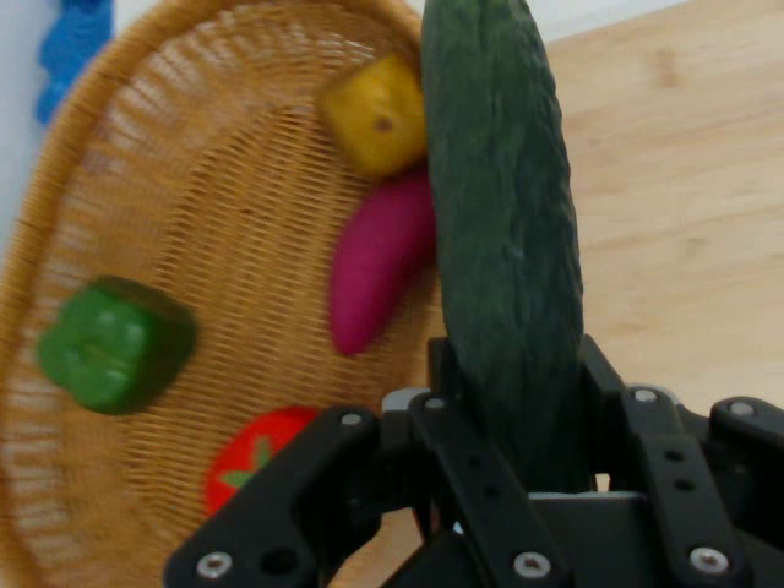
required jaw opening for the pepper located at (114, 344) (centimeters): 7.3
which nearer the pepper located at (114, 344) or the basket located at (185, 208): pepper
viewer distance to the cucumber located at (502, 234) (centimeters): 16.0
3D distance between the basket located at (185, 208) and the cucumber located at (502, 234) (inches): 13.8
